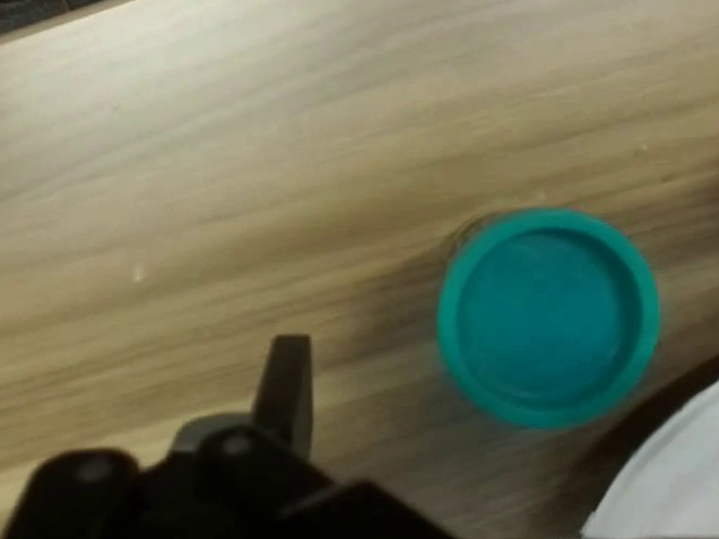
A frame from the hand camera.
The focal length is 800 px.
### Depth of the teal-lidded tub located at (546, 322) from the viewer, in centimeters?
About 18.4 cm.

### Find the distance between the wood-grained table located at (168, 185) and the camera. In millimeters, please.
About 230 mm.

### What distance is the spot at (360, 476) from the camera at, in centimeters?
About 24.7 cm.

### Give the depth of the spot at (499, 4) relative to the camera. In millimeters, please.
About 219 mm.

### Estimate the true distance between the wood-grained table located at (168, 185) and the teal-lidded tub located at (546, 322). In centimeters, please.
About 11.4 cm.

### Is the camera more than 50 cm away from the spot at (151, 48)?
Nope.

